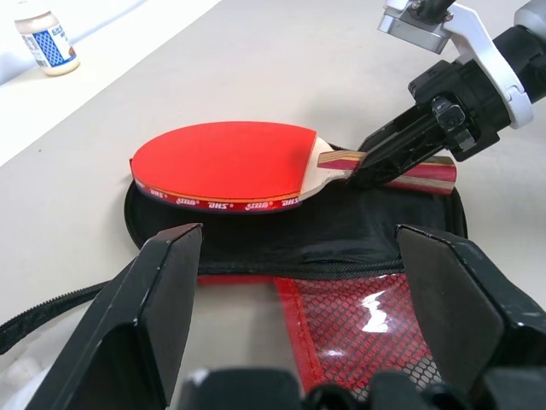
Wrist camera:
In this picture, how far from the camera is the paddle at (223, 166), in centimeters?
24 cm, roughly.
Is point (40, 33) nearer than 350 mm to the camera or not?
Nope
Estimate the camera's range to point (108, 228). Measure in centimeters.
That's 26 cm.
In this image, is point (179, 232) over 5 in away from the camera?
Nope
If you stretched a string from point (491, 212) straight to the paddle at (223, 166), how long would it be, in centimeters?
Roughly 19 cm in a straight line.
